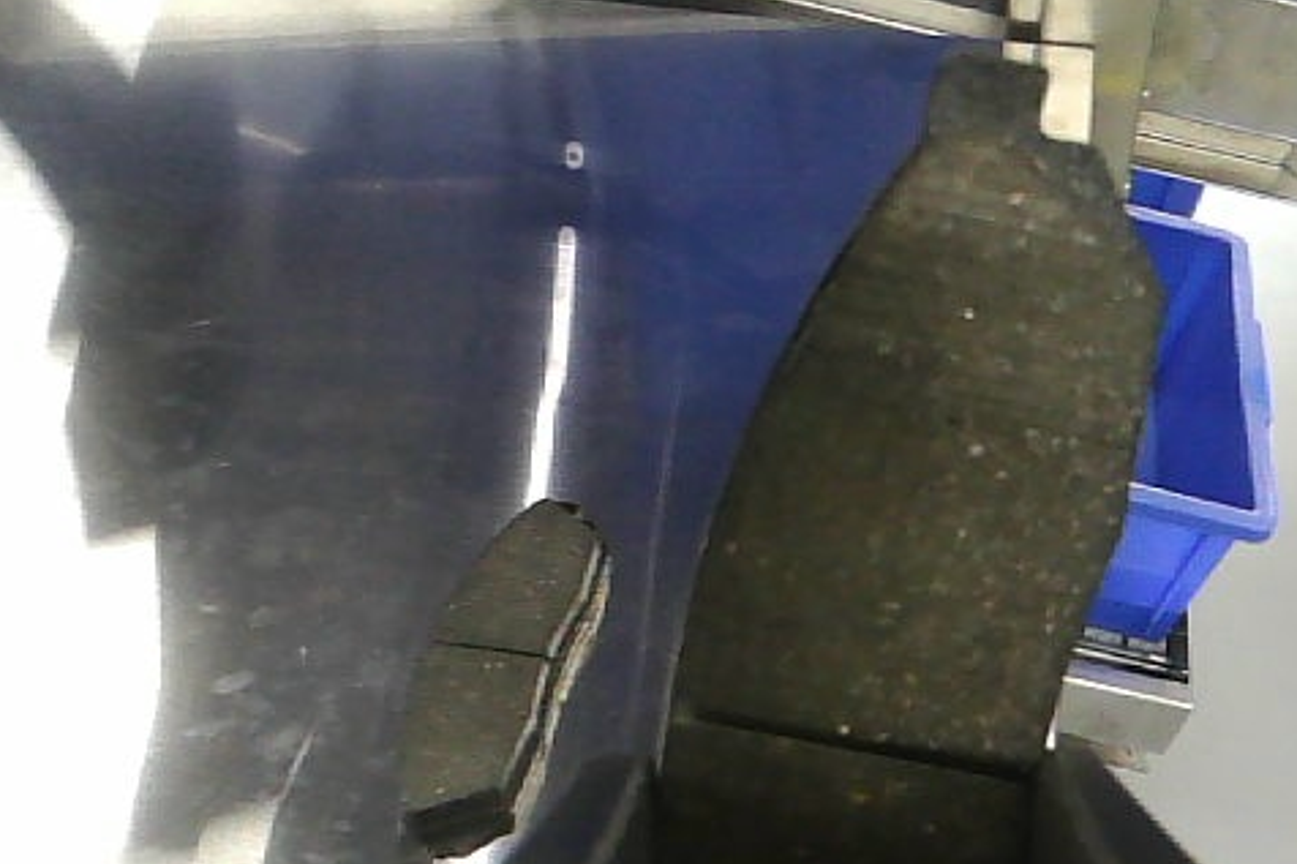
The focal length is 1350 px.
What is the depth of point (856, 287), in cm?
11.9
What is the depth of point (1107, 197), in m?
0.12
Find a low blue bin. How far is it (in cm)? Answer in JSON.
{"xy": [1197, 442], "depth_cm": 117.7}
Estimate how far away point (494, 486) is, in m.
0.41
